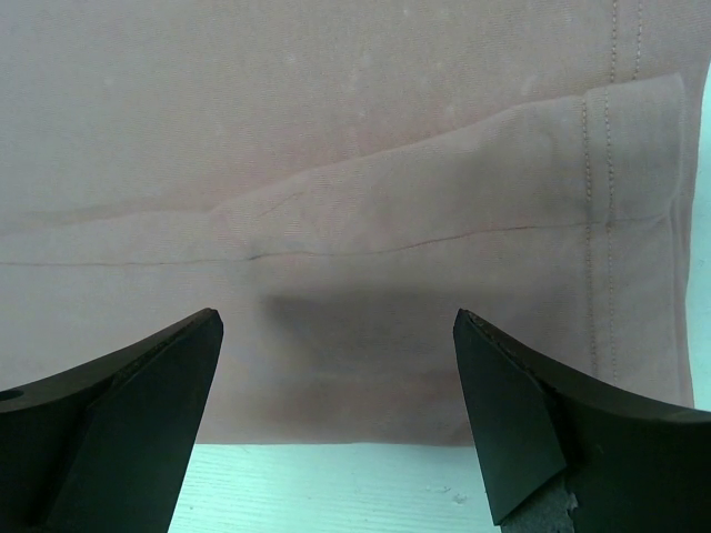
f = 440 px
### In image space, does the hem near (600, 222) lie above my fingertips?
Yes.

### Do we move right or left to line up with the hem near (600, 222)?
Right.

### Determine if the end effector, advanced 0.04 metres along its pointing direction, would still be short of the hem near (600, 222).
No.

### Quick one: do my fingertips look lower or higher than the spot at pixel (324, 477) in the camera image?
Higher.

